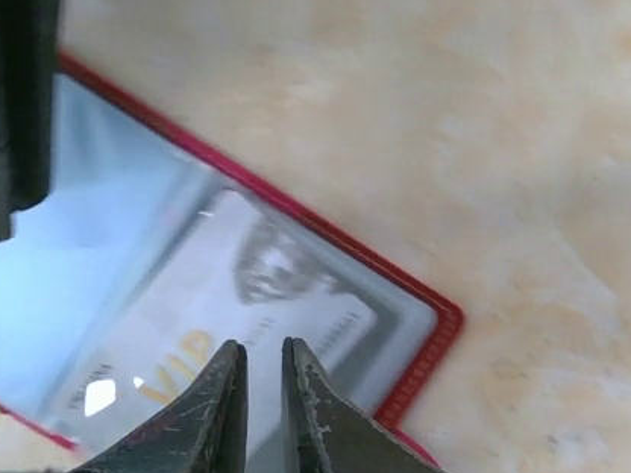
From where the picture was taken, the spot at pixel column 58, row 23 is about 135 millimeters away.
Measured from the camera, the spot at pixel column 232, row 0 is 187 millimeters away.
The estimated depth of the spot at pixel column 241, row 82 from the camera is 189 millimeters.
